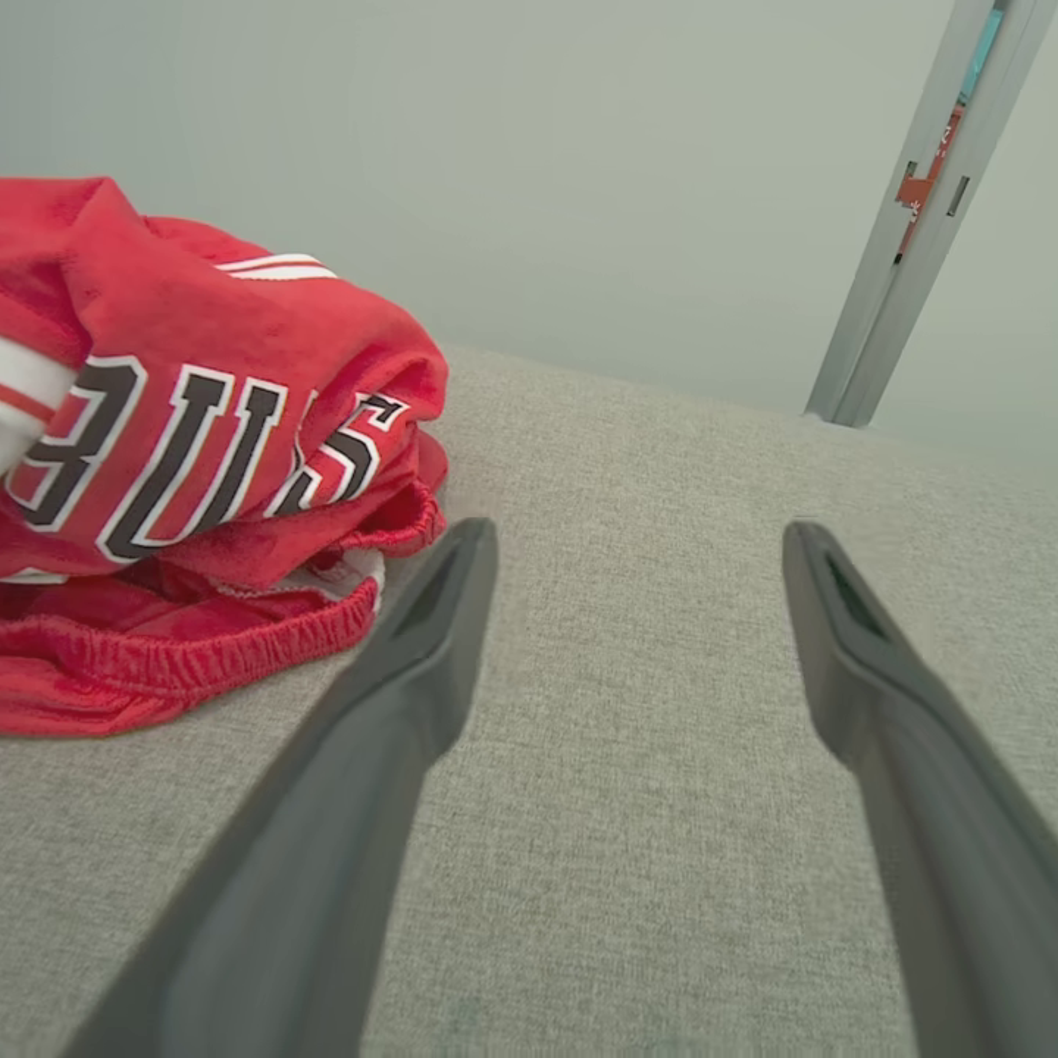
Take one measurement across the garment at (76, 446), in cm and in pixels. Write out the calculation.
Physical span ≈ 14.7 cm
Edge pixels: (51, 733), (101, 180)
Span in pixels = √((101 − 51)² + (733 − 180)²) = 555 px
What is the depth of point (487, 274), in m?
0.715
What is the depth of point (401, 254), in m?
0.711
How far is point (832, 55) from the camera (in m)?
0.591
